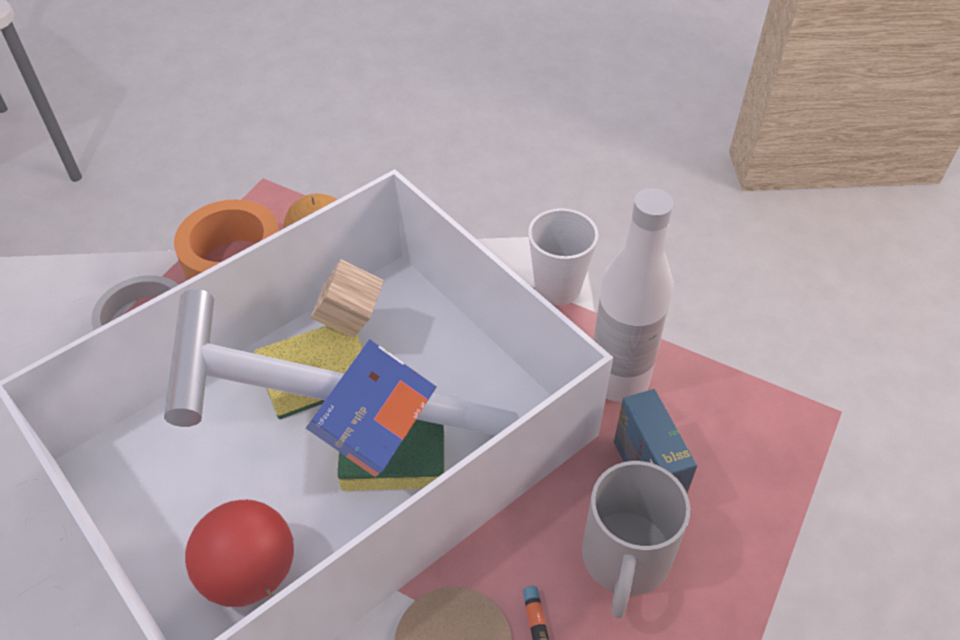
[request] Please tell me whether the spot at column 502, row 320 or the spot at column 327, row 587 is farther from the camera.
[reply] The farther one is the spot at column 502, row 320.
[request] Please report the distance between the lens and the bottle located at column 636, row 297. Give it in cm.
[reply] Estimated at 75.0 cm.
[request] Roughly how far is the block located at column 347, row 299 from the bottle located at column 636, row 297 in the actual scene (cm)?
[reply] Roughly 25.9 cm.
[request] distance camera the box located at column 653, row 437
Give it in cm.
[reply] Estimated at 75.1 cm.
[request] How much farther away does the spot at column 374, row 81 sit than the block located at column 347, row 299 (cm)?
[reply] The spot at column 374, row 81 is 165.7 cm farther back.
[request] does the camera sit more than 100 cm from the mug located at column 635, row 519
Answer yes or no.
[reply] No.
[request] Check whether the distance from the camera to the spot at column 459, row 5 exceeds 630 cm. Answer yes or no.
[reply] No.
